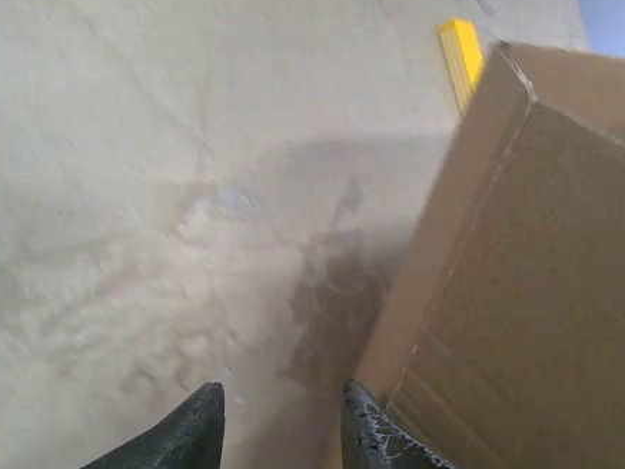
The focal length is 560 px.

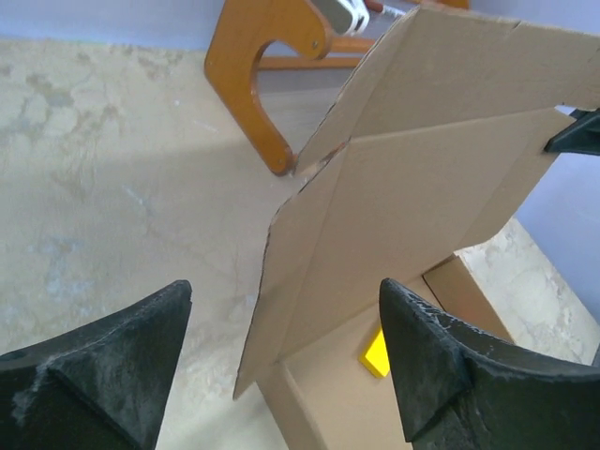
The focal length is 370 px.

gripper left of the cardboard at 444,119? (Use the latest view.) Yes.
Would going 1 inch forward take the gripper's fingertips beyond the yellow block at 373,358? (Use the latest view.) No.
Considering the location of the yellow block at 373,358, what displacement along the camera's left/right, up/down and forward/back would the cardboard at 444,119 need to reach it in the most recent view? 0.2 inches to the left, 7.5 inches down, 6.9 inches forward.
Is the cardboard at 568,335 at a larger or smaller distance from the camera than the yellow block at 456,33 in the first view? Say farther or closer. Closer.
